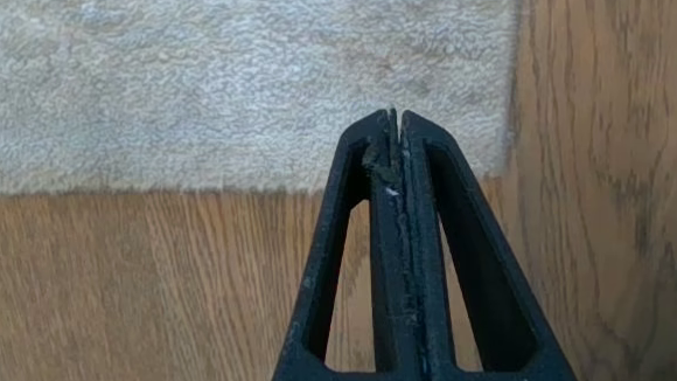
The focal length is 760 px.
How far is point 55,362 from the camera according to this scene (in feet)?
1.82

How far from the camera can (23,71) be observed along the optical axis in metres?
0.45

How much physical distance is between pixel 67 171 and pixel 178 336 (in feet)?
0.47

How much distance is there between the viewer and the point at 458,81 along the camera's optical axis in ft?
1.43

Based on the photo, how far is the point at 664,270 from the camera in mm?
507

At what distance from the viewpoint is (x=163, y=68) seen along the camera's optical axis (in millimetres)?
446

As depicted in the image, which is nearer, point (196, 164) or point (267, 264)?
point (196, 164)

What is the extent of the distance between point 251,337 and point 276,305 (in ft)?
0.11

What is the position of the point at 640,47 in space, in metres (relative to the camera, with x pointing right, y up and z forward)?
(0.177, 0.084, 0.446)

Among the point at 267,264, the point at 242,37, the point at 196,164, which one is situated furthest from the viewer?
the point at 267,264

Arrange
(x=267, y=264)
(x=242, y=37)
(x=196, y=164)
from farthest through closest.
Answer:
1. (x=267, y=264)
2. (x=196, y=164)
3. (x=242, y=37)

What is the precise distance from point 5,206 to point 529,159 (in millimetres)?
343

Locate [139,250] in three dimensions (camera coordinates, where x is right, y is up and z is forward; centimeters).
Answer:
(-13.5, -4.1, 51.3)

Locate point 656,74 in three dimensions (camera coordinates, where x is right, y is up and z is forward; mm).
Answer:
(189, 69, 452)

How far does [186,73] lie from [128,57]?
0.04 meters

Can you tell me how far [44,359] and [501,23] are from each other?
39.7cm

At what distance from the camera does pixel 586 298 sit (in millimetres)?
518

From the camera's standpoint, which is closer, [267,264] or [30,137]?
[30,137]

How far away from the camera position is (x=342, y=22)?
1.397 feet

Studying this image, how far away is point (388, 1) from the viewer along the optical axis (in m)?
0.42

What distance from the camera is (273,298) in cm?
52.6

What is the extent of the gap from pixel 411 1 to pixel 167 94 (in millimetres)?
154

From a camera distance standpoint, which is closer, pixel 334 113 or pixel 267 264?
pixel 334 113
